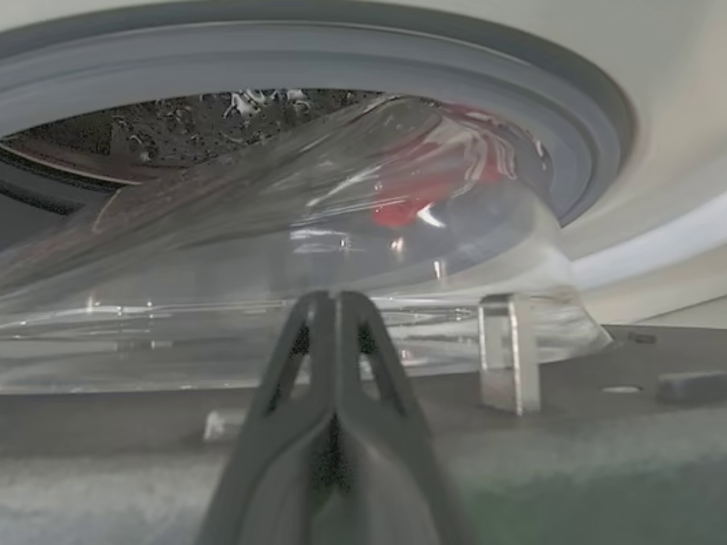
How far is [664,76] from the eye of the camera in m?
0.202

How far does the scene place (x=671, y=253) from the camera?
34.1cm

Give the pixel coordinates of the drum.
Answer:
(145, 128)

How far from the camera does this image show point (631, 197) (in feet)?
0.970

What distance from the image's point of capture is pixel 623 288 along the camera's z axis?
399 mm

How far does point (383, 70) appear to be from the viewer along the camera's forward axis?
6.89 inches

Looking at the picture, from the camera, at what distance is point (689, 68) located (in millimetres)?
198

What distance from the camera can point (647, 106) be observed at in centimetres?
21.8
